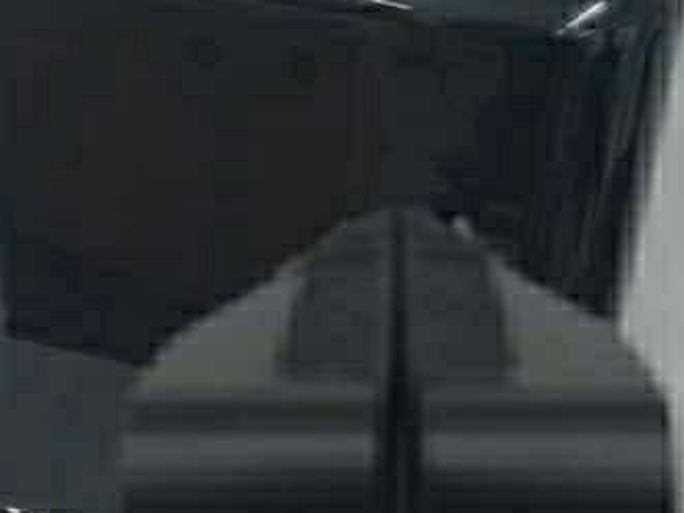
**Question:** How far away does the spot at [509, 118] sit from the point where this was shot in mm? Answer in JSON.
**Answer:** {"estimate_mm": 525}

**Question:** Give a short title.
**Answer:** Closed gripper in dim light

**Question:** Depth estimate for the spot at [178, 265], please. Give it in mm. Answer in JSON.
**Answer:** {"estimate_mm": 571}

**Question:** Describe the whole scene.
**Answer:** A dark gripper with its two jaws together rises from the bottom of the frame, facing a large, dark brownish-black surface. A pale strip runs down the right edge, and small bright streaks show near the top. The image is dim and blurry, so little else can be made out.

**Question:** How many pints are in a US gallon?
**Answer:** 8 pints

**Question:** depth from camera for the point at [313, 141]
Give it in mm. Answer in JSON.
**Answer:** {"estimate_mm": 540}

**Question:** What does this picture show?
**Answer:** A dim, blurry close-up shows a dark gripper with two closed jaws in front of a large dark surface.

